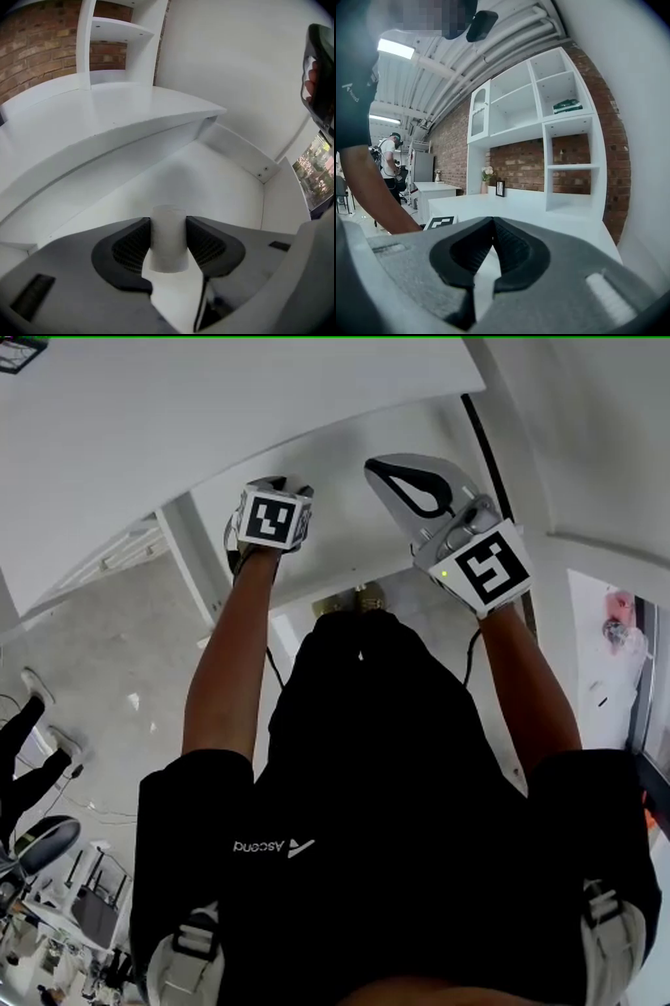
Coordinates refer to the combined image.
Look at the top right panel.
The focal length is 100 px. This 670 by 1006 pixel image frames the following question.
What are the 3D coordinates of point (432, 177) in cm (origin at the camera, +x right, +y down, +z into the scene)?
(-202.5, 31.9, 241.5)

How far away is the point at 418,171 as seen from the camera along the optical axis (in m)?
2.100

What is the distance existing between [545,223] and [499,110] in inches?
38.87

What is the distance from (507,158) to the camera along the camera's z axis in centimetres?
106.2

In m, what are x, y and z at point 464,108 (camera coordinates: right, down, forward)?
(-0.788, -1.220, 1.768)

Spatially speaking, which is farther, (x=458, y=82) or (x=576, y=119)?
(x=458, y=82)

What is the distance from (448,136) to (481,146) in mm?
1537

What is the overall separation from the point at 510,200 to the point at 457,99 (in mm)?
2419

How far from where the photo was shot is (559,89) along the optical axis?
1.946 feet

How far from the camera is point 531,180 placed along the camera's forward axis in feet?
2.922

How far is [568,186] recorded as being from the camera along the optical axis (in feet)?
2.298

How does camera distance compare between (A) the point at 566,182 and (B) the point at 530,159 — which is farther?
(B) the point at 530,159

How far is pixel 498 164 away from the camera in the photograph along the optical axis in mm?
1131

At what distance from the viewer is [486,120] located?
803 millimetres

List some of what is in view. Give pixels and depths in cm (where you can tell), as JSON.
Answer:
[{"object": "brick wall", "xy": [512, 159], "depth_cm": 102.3}, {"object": "person", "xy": [388, 159]}]

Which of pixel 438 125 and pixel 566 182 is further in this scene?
pixel 438 125

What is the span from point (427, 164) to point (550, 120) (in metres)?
3.029

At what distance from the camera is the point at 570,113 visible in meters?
0.441
